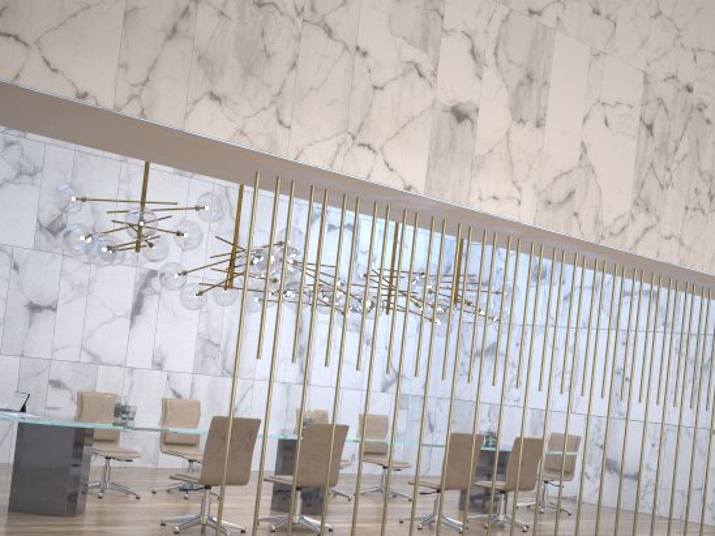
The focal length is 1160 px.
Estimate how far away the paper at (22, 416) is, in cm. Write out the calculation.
Edge pixels: (1, 415), (45, 417)
Physical span ≈ 34.7 cm
Apparent span = √((45 - 1)² + (417 - 415)²) = 44 px
Distance from the camera = focal length × physical span / apparent span = 1160 × 34.7 / 44 = 914.8 cm
